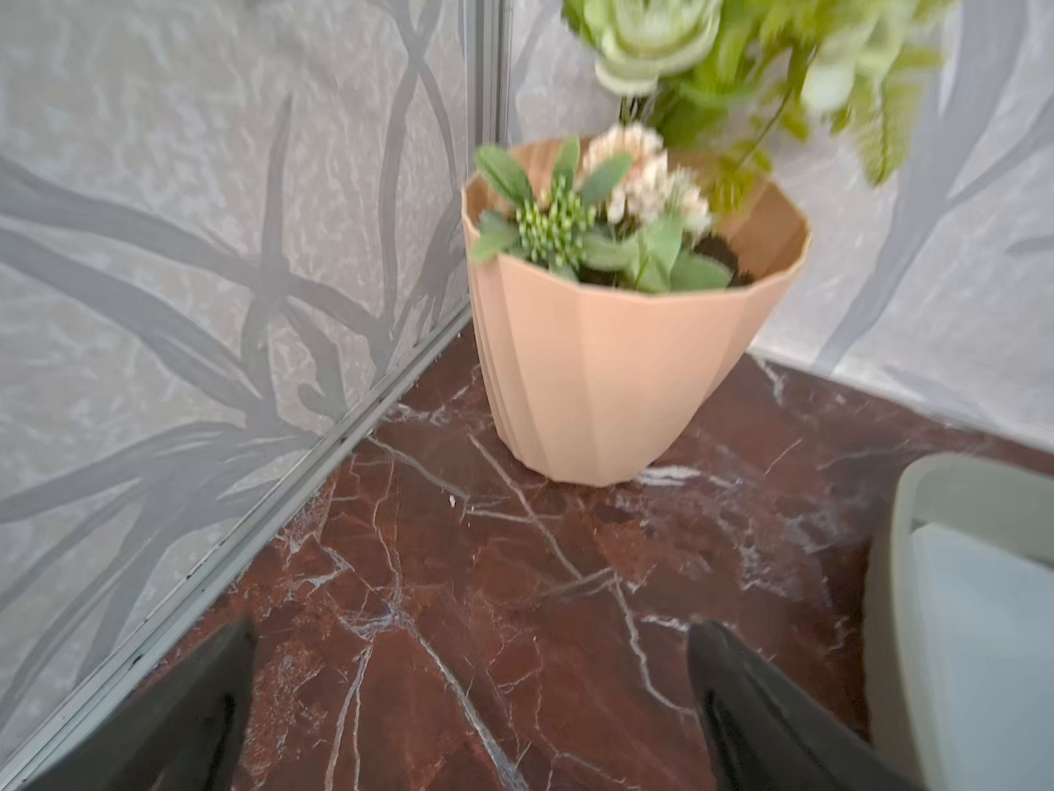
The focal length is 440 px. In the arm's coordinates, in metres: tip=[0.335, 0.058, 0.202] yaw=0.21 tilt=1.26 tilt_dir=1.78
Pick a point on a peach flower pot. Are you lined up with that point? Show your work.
Peach flower pot: at (610, 369)
Spot straight below the gripper: (467, 777)
Gap right in the image ≈ 0.077 m
Gap up in the image ≈ 0.144 m
Image right, in the arm's axes = (cos(yaw), sin(yaw)) = (cos(0.21), sin(0.21)) = (0.978, 0.208)
Image up, in the arm's axes = (-sin(yaw), cos(yaw)) = (-0.208, 0.978)
Move = gap right × image right + gap up × image up = 0.077 × (0.978, 0.208) + 0.144 × (-0.208, 0.978) = (0.045, 0.157) m
Goal = tip + move = (0.335, 0.058) + (0.045, 0.157) = (0.380, 0.215) m
Length of the move = √(0.045² + 0.157²) = 0.163 m
Lined up (within 0.02 m)? 0.163 ≥ 0.02, so no
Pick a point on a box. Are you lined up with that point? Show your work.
Box: at (904, 494)
Spot straight below the gripper: (467, 777)
Gap right in the image ≈ 0.267 m
Gap up in the image ≈ 0.119 m
Image right, in the arm's axes = (cos(yaw), sin(yaw)) = (cos(0.21), sin(0.21)) = (0.978, 0.208)
Image up, in the arm's axes = (-sin(yaw), cos(yaw)) = (-0.208, 0.978)
Move = gap right × image right + gap up × image up = 0.267 × (0.978, 0.208) + 0.119 × (-0.208, 0.978) = (0.236, 0.172) m
Goal = tip + move = (0.335, 0.058) + (0.236, 0.172) = (0.571, 0.230) m
Length of the move = √(0.236² + 0.172²) = 0.292 m
Lined up (within 0.02 m)? 0.292 ≥ 0.02, so no
